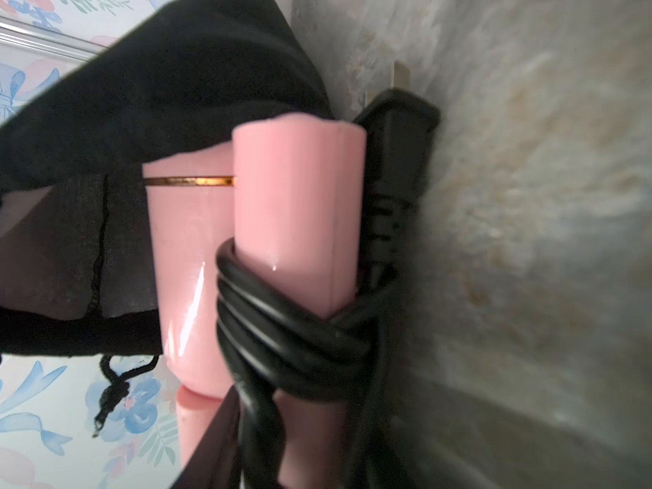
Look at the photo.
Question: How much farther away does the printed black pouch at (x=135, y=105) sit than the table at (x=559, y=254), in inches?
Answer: The printed black pouch at (x=135, y=105) sits 1.0 inches further back.

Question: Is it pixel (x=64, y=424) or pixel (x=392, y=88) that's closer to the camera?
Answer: The closer one is pixel (x=392, y=88).

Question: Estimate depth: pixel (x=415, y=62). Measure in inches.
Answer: 2.7 inches, roughly.

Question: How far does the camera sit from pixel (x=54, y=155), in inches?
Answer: About 2.7 inches.

